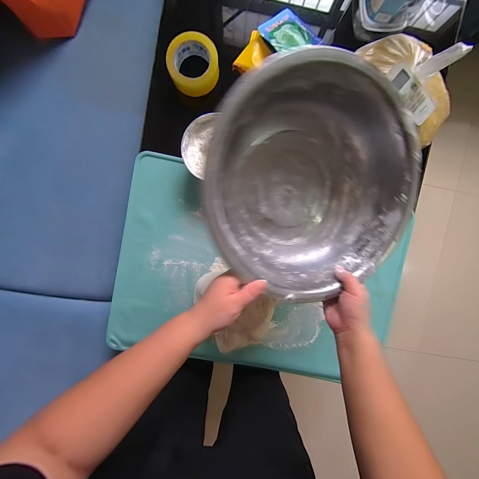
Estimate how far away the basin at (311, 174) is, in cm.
37.0
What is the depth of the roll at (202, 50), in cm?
48.9
